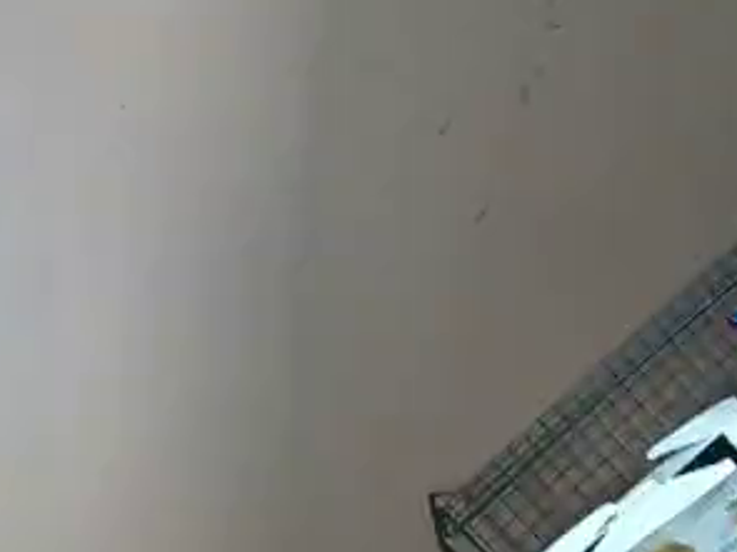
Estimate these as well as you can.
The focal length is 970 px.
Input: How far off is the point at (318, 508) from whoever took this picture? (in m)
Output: 0.609
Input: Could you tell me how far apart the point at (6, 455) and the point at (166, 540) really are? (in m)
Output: 0.115
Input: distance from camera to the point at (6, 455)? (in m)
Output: 0.605
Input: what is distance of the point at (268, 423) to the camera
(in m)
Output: 0.601
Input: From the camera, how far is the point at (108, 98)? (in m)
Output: 0.572
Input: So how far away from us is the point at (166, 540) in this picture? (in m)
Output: 0.613
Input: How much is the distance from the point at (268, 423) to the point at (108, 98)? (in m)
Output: 0.221
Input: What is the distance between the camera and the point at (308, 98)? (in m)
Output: 0.572
